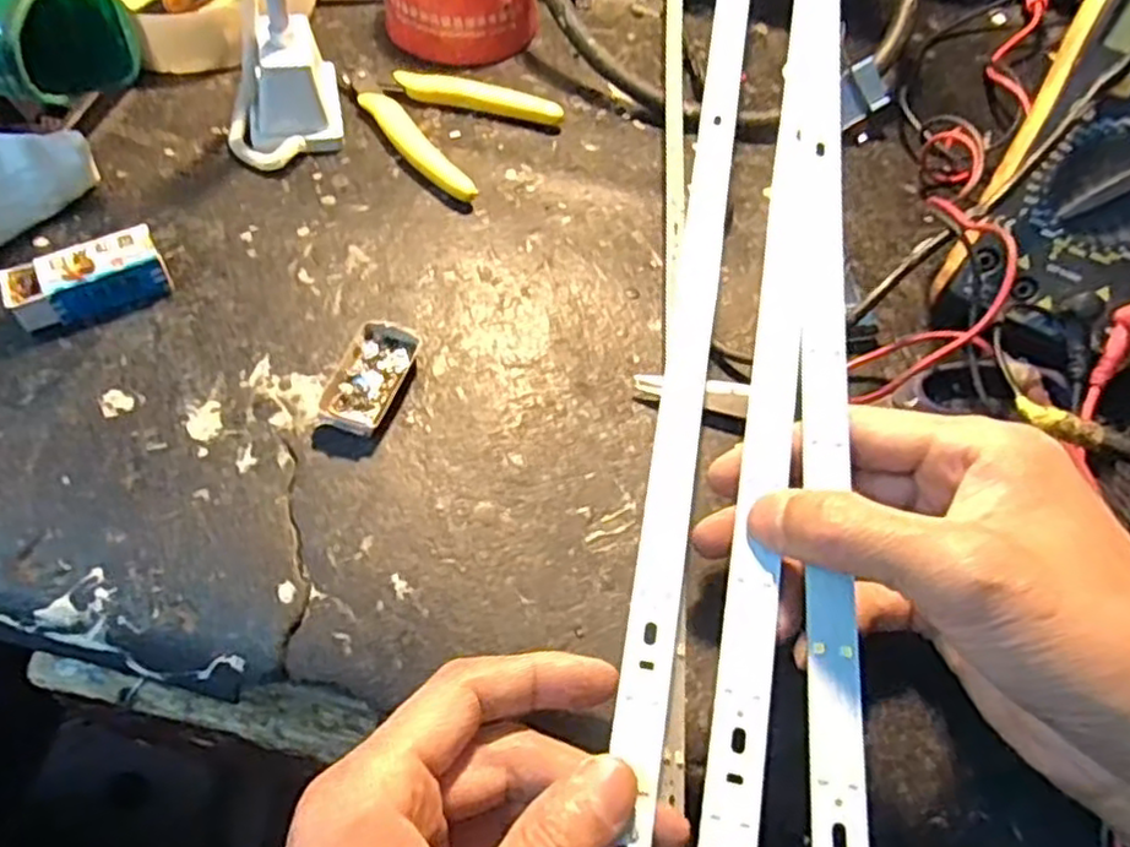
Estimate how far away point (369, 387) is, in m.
0.316
